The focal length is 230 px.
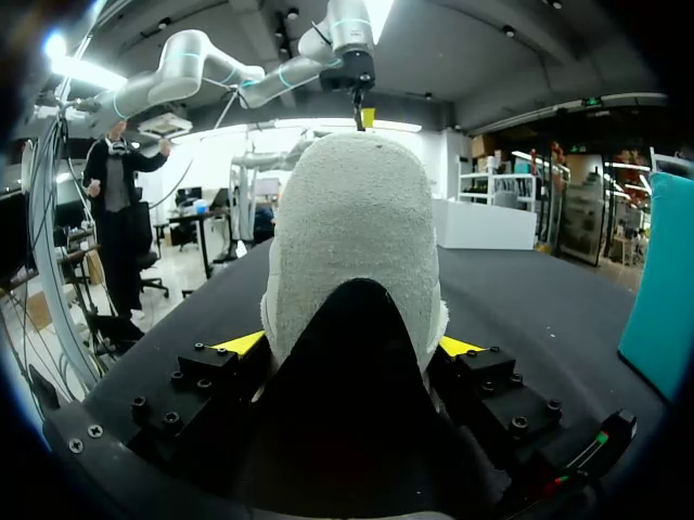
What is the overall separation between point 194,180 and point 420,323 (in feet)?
18.72

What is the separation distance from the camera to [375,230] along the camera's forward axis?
65 millimetres

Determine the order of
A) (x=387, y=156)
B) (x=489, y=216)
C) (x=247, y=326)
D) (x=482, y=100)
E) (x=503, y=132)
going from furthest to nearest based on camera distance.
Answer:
(x=503, y=132)
(x=482, y=100)
(x=489, y=216)
(x=247, y=326)
(x=387, y=156)

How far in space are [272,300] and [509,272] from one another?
14.27 inches

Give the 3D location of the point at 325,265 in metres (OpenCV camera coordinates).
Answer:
(-0.007, 0.003, 0.067)

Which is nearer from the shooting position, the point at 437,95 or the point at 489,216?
the point at 489,216

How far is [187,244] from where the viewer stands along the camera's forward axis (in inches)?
144.13

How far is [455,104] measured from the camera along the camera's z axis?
3.85 metres

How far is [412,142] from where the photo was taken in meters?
4.42

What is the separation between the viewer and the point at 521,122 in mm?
2744

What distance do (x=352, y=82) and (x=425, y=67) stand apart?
388.3 centimetres

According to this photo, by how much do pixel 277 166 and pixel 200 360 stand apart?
76.82 inches

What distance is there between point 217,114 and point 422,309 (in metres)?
5.63

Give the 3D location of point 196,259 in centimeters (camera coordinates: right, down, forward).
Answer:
(-228.7, 5.7, 292.3)

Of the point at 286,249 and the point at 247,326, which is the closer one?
the point at 286,249

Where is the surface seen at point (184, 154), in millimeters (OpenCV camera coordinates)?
(-3816, -2361, 3965)

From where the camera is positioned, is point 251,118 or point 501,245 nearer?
point 501,245

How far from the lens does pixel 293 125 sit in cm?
411.1

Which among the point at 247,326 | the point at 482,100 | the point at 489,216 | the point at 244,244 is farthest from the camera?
the point at 482,100

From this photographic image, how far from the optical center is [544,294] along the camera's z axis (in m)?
0.21

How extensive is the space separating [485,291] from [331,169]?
0.25 m

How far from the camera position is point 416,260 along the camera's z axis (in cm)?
6.9

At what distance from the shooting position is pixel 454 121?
4115 mm
